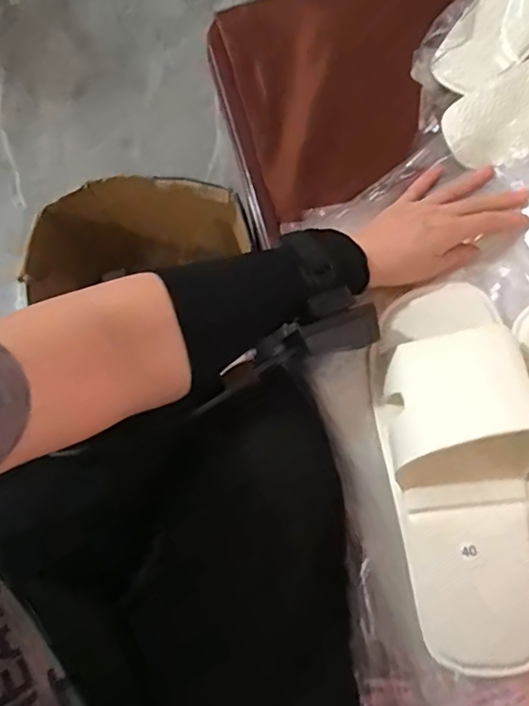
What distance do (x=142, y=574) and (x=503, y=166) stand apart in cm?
45.3

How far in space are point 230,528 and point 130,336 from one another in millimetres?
197

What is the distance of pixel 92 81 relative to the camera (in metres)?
1.589

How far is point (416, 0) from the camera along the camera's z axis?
1.745 ft

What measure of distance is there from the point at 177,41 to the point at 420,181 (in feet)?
4.417

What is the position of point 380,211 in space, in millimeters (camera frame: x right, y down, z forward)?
(105, -129, 496)

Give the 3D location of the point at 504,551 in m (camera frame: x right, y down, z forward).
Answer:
(0.172, 0.140, 0.416)

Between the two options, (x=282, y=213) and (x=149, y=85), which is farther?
(x=149, y=85)

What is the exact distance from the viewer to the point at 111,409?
13.79 inches

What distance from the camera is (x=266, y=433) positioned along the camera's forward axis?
46.3cm

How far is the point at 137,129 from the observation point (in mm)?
1382

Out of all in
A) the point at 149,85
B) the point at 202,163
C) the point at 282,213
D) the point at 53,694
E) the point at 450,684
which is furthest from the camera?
the point at 149,85

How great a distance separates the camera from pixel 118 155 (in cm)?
138.4

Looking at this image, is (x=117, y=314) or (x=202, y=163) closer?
(x=117, y=314)

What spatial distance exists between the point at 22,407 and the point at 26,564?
0.174 metres

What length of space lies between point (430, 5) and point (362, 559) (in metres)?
0.519

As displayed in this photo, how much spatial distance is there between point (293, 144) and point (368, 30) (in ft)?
0.473

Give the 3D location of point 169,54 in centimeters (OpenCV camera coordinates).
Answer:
(-27.9, -87.5, 157.7)

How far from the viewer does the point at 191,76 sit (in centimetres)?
161.3

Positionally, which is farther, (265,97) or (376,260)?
(265,97)

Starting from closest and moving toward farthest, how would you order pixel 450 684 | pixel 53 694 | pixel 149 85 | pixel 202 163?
pixel 53 694, pixel 450 684, pixel 202 163, pixel 149 85

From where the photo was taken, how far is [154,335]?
0.344 meters

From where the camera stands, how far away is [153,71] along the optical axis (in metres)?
1.589
